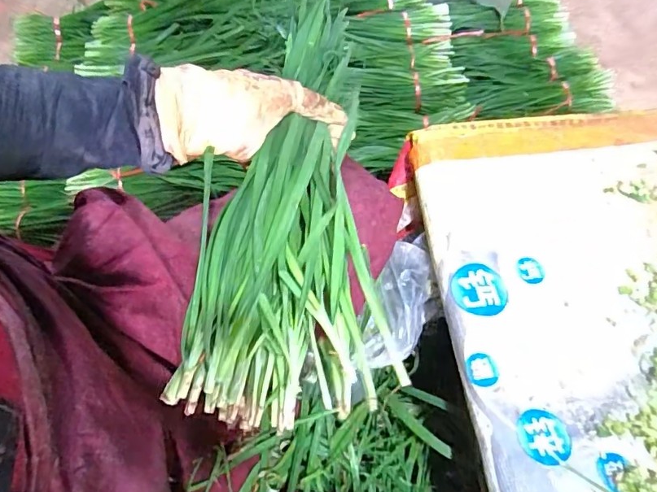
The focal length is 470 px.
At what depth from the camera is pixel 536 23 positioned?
1061 mm

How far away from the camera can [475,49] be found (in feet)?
3.275

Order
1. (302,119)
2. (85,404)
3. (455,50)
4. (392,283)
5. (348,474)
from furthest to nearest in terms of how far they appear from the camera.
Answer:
(455,50)
(392,283)
(348,474)
(302,119)
(85,404)

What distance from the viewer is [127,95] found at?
0.308m

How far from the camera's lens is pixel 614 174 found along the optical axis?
21.71 inches

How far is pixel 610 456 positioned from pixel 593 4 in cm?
123.1

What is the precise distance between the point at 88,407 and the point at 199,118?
0.206 meters

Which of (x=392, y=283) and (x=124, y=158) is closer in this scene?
(x=124, y=158)

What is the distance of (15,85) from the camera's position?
293 millimetres

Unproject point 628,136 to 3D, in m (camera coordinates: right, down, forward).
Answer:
(0.358, -0.133, 0.582)

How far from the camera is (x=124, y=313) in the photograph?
373mm

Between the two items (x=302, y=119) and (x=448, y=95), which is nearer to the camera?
(x=302, y=119)

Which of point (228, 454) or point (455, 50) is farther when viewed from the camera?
point (455, 50)

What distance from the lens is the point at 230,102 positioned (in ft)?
1.086

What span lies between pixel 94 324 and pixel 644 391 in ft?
1.527

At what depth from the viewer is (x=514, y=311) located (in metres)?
0.462

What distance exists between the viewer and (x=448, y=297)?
468mm

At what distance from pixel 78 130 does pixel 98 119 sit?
1.7 cm

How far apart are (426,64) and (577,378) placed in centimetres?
71.4

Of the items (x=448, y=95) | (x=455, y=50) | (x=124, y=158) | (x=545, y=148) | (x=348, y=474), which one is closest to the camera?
(x=124, y=158)

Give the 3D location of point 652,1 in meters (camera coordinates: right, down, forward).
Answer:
(0.834, -0.636, 1.239)

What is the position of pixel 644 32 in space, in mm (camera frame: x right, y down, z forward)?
(777, -529, 1187)

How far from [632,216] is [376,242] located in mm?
297
